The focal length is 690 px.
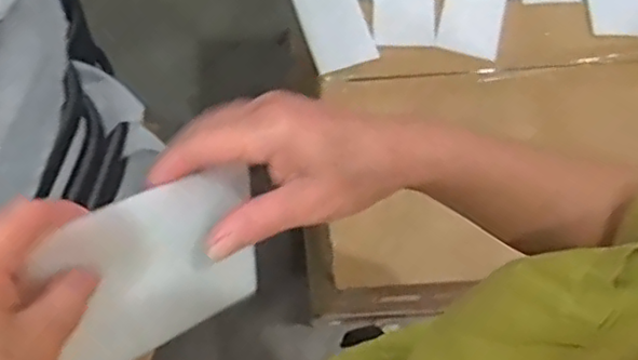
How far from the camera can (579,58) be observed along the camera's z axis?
929 mm

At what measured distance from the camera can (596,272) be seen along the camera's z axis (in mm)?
285

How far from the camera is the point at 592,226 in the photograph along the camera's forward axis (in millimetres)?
394

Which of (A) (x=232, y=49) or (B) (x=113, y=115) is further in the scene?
(A) (x=232, y=49)

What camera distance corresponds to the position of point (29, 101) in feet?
1.991

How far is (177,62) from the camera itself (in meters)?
1.677

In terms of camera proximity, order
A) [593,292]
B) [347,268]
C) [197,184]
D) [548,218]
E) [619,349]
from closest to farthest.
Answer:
[619,349], [593,292], [197,184], [548,218], [347,268]

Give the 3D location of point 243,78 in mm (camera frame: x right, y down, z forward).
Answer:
(-184, -247, 1678)

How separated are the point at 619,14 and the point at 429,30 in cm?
29.6

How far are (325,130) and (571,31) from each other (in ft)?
2.333

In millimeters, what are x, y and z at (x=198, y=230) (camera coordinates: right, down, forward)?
(-63, 26, 360)

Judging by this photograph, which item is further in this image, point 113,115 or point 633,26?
point 633,26

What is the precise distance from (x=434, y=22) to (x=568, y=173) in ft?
1.993

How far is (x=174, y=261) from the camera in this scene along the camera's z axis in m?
0.350

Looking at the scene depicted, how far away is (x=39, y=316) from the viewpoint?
0.853 feet

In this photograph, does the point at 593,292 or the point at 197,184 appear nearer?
the point at 593,292

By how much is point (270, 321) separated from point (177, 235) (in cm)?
102.0

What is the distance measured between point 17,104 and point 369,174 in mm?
405

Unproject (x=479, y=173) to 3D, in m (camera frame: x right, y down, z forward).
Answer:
(0.084, -0.003, 0.367)

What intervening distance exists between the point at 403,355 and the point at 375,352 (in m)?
0.020

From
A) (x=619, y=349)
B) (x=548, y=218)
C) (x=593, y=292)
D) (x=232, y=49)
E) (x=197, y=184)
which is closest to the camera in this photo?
(x=619, y=349)

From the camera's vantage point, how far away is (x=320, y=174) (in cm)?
32.7

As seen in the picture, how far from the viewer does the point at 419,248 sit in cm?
78.5
